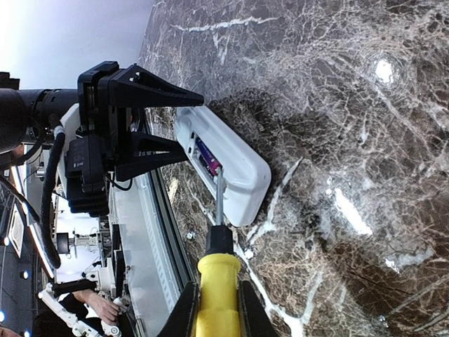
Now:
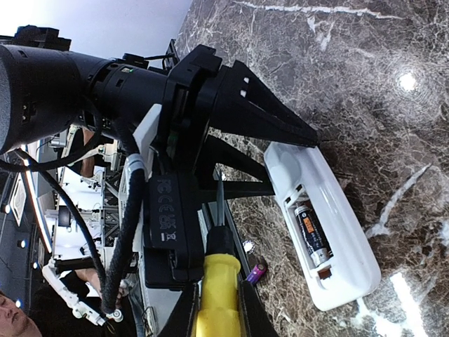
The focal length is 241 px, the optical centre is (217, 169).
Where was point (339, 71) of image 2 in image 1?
[232, 82]
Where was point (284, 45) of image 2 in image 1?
[199, 64]
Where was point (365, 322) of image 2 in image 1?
[272, 316]
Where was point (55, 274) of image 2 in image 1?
[53, 298]
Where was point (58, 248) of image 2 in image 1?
[60, 275]
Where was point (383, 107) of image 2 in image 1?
[262, 109]
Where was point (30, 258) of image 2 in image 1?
[34, 289]
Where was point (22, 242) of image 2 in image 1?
[25, 273]
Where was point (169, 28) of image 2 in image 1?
[131, 53]
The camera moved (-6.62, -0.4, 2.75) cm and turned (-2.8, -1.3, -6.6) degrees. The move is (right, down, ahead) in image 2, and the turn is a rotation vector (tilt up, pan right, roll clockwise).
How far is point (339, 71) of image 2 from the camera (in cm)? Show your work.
Match in image 1: (232, 82)
Lens distortion: too large to triangulate
Depth ≈ 15.3 cm
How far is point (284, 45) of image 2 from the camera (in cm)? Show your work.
Match in image 1: (199, 64)
Lens distortion: too large to triangulate
Depth ≈ 20.8 cm
